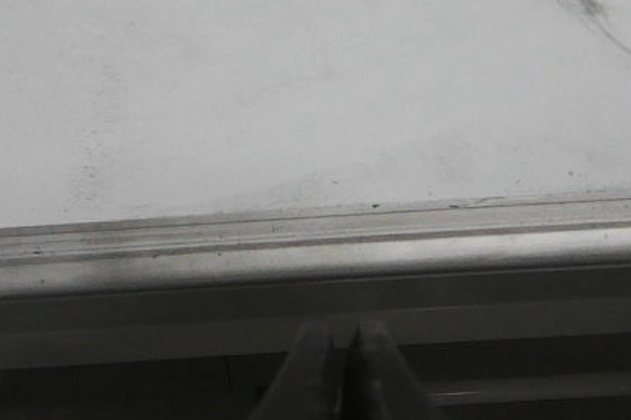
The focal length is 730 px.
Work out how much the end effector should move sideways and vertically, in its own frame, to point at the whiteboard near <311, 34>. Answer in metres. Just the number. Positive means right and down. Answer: [-0.007, -0.033]
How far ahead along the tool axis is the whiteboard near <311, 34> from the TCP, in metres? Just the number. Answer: 0.116
